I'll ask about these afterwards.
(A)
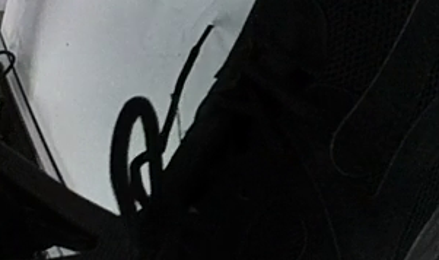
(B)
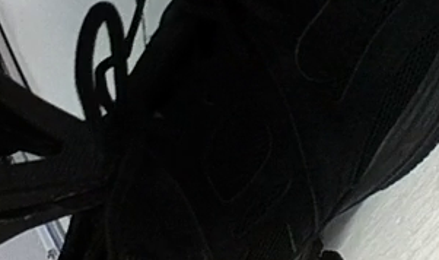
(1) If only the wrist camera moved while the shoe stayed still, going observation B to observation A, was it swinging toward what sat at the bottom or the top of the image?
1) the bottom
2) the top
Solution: 2
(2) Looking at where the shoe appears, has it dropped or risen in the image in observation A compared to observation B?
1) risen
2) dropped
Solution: 2
